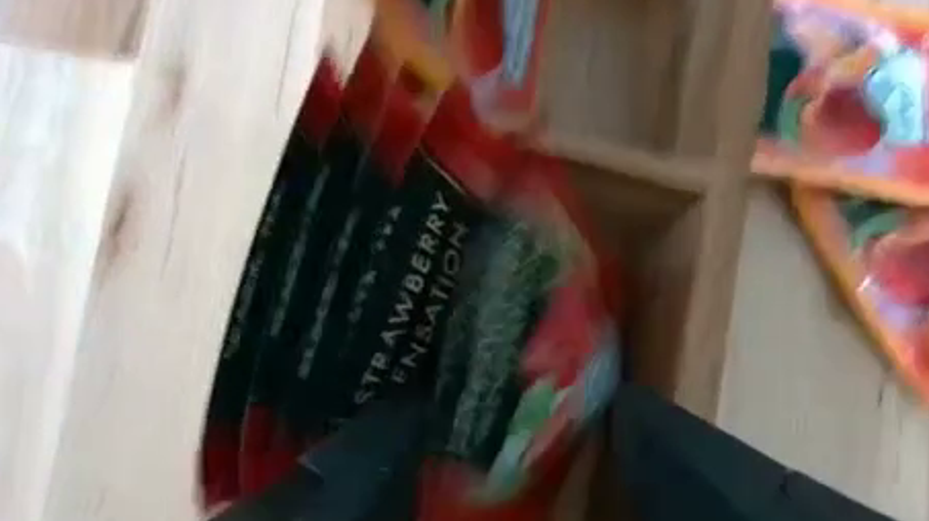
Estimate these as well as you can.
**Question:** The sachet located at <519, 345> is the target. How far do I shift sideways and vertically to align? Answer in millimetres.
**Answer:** 2 millimetres left, 8 millimetres up

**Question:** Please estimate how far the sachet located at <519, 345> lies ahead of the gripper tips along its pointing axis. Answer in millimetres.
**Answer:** 12 millimetres

